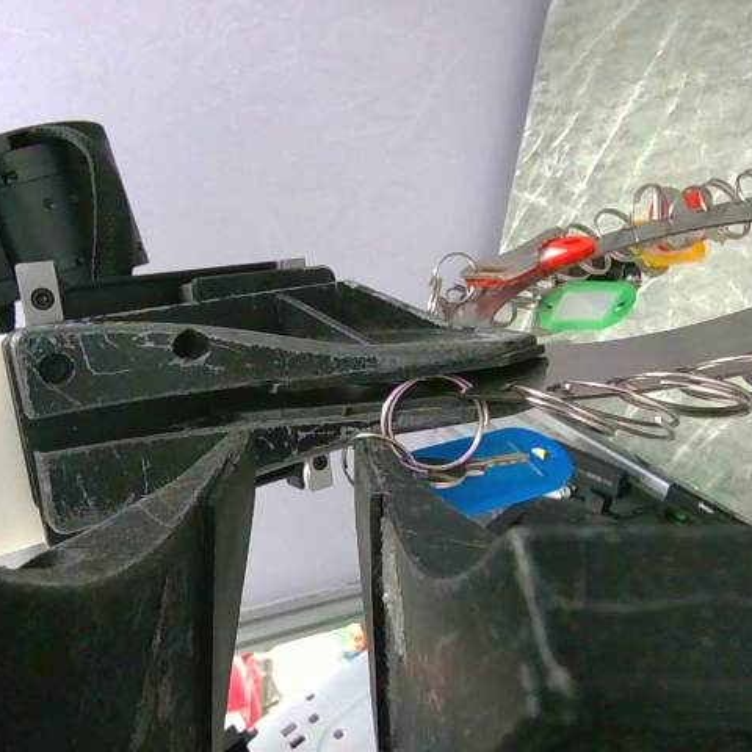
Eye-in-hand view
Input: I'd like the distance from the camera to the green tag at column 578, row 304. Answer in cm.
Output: Roughly 21.3 centimeters.
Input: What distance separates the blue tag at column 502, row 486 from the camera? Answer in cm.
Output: Roughly 13.6 centimeters.
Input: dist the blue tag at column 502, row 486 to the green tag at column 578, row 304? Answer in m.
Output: Roughly 0.103 meters.
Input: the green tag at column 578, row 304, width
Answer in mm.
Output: Roughly 17 millimeters.
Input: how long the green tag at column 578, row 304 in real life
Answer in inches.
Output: Roughly 1.3 inches.
